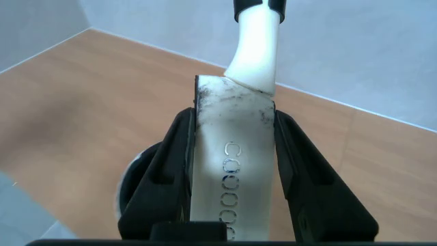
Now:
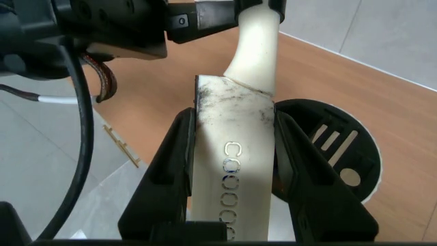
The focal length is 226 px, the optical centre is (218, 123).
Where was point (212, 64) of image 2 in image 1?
[132, 98]
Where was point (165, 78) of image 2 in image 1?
[82, 120]
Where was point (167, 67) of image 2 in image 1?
[85, 107]
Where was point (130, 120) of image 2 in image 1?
[39, 172]
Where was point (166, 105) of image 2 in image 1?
[82, 149]
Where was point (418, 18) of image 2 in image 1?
[294, 44]
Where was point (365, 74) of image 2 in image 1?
hidden
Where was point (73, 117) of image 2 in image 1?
out of view
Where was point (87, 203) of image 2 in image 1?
out of view
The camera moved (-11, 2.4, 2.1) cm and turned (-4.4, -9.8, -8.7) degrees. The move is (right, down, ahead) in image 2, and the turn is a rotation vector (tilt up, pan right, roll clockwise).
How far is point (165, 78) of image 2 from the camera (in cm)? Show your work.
In image 1: (82, 120)
Lens distortion: small
Corrected for the turn = (82, 120) rotated by (4.4, 9.8, 8.7) degrees = (132, 87)
Disparity in x = 132 - 165 = -33 px
Pixels from centre = 132 - 218 = -86 px
Depth = (focal length · move right - pixels from centre · move ahead) / disparity = (226 · (-11) - (-86) · 2.1) / (-33) = (-2486 - (-180.6)) / (-33) = -2305.4 / (-33) = 69.9 cm
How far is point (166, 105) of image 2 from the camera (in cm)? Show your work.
In image 1: (82, 149)
Lens distortion: small
Corrected for the turn = (82, 149) rotated by (4.4, 9.8, 8.7) degrees = (129, 114)
Disparity in x = 129 - 166 = -37 px
Pixels from centre = 129 - 218 = -89 px
Depth = (focal length · move right - pixels from centre · move ahead) / disparity = (226 · (-11) - (-89) · 2.1) / (-37) = (-2486 - (-186.9)) / (-37) = -2299.1 / (-37) = 62.1 cm
